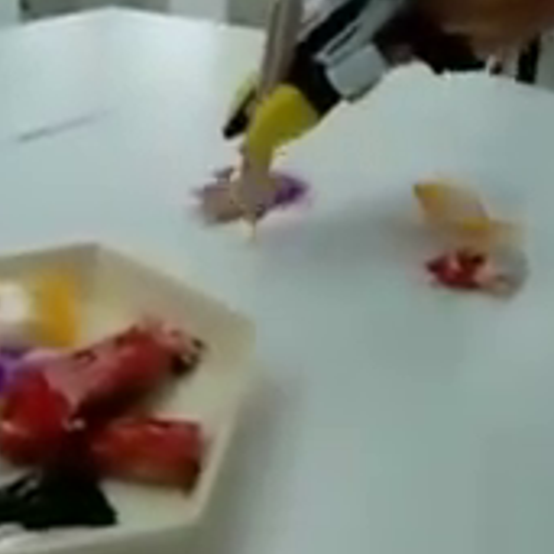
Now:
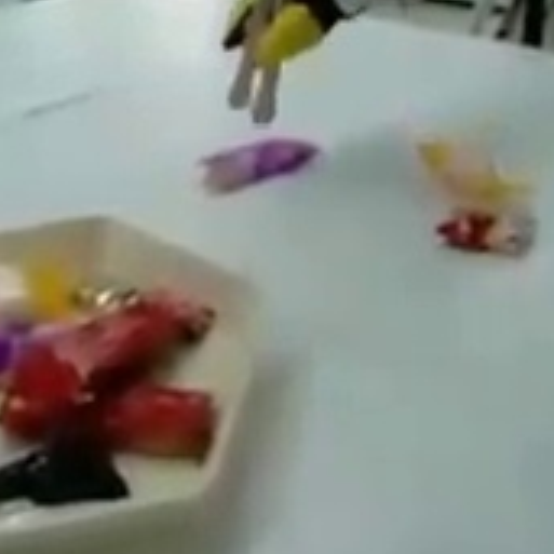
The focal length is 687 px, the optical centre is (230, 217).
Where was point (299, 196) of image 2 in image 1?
[292, 229]
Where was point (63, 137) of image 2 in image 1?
[58, 162]
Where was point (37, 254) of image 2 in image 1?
[29, 278]
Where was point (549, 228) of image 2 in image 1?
[538, 267]
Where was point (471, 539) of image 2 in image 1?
out of view
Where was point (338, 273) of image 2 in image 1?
[328, 308]
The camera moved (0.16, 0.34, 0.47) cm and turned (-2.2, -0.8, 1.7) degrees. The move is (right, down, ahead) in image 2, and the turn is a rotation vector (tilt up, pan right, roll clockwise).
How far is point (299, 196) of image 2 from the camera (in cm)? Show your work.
Match in image 1: (292, 229)
Lens distortion: small
With the camera's turn undone = (292, 229) rotated by (2.2, 0.8, -1.7) degrees = (302, 201)
Disparity in y = 201 − 196 = 5 px, too small to triangulate
Estimated depth ≈ 45.2 cm
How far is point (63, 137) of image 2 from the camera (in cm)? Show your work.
Match in image 1: (58, 162)
Lens distortion: small
With the camera's turn undone = (58, 162) rotated by (2.2, 0.8, -1.7) degrees = (66, 141)
Disparity in y = 141 − 137 = 4 px, too small to triangulate
Estimated depth ≈ 56.6 cm
